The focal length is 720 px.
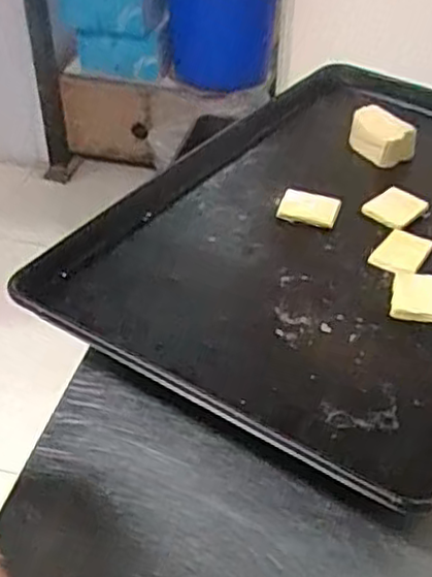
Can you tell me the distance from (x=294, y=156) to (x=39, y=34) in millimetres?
1959

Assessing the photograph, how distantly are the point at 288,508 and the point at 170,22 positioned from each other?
209.3 cm

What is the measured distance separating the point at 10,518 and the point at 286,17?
71.92 inches

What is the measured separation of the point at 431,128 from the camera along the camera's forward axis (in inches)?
37.63

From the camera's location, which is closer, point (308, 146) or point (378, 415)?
point (378, 415)

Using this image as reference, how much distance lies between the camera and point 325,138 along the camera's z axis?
0.885 metres

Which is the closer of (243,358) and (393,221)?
(243,358)

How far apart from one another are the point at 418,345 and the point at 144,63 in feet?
6.668

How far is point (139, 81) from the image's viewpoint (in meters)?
2.515

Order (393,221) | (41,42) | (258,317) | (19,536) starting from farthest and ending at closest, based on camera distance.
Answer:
(41,42)
(393,221)
(258,317)
(19,536)

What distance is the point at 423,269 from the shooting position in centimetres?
69.2

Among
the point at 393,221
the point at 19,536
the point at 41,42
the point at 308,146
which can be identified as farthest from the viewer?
the point at 41,42

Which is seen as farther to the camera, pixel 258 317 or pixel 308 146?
pixel 308 146

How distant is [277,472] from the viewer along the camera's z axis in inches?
21.78

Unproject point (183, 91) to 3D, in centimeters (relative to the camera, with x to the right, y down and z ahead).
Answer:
(-10.5, -62.2, 244.2)

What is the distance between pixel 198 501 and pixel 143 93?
6.975ft

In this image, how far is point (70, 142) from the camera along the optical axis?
263.4cm

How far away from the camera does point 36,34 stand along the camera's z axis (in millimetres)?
2569

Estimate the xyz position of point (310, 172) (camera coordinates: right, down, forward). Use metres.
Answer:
(0.106, -0.126, 0.832)

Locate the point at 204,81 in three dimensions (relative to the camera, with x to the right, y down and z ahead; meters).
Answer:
(-0.035, -0.641, 2.394)

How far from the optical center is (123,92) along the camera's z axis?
99.51 inches

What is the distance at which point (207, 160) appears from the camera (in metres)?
0.848

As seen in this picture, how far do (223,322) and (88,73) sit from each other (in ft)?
6.986
